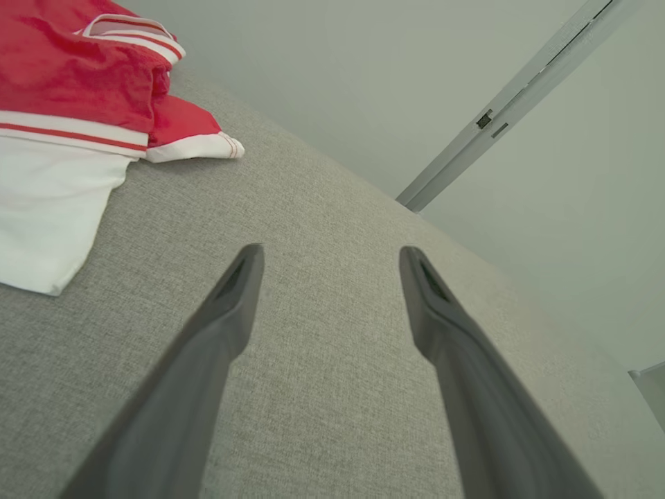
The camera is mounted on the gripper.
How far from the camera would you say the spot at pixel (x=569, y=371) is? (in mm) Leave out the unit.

427

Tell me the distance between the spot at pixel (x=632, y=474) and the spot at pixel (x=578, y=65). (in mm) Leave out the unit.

627

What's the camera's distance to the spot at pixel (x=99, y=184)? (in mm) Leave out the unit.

187

